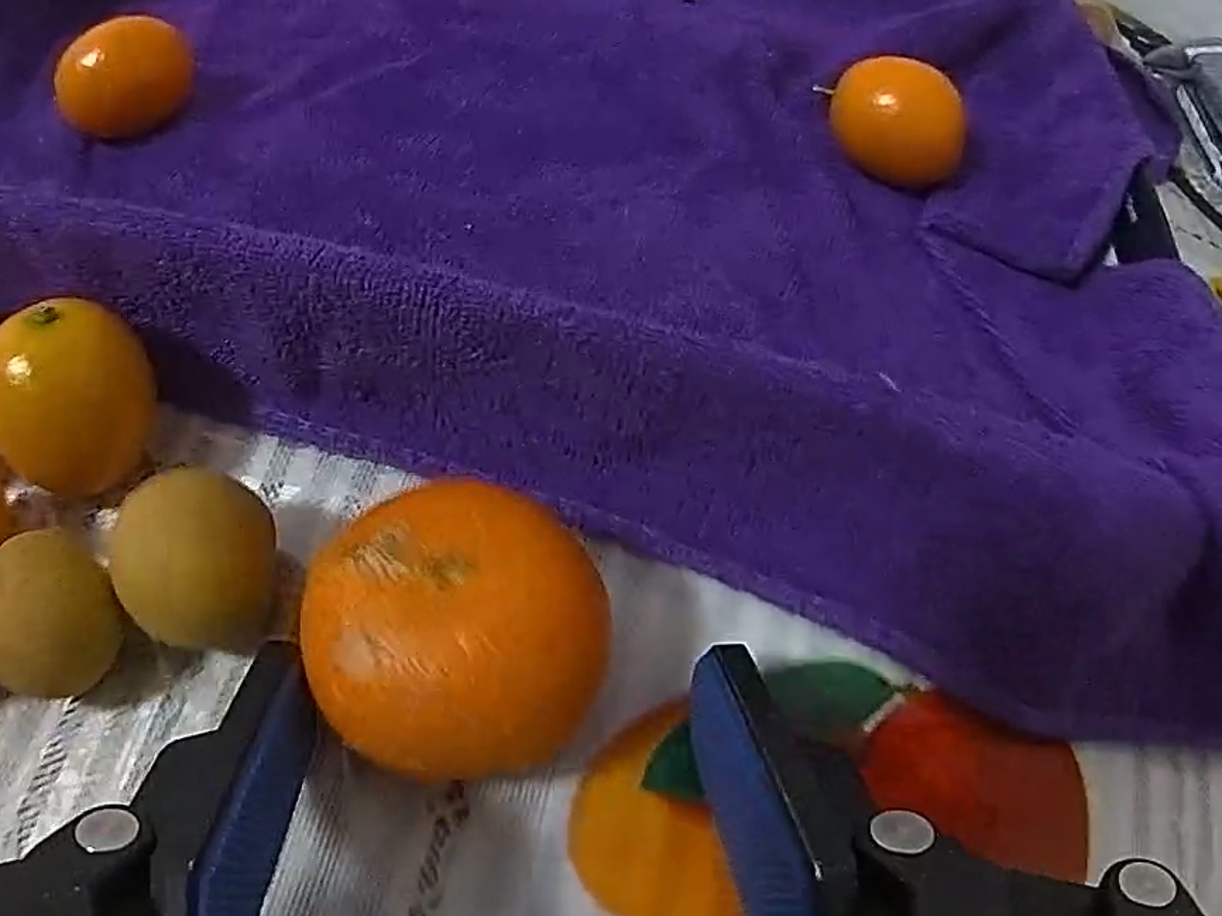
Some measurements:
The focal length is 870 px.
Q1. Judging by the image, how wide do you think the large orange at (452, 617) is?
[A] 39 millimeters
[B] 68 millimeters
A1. A

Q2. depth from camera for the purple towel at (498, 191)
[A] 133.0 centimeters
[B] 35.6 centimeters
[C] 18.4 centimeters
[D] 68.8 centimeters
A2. C

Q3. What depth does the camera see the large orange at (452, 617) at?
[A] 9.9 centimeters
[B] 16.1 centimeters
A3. A

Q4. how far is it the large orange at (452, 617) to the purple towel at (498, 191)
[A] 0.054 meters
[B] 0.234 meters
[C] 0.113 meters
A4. C

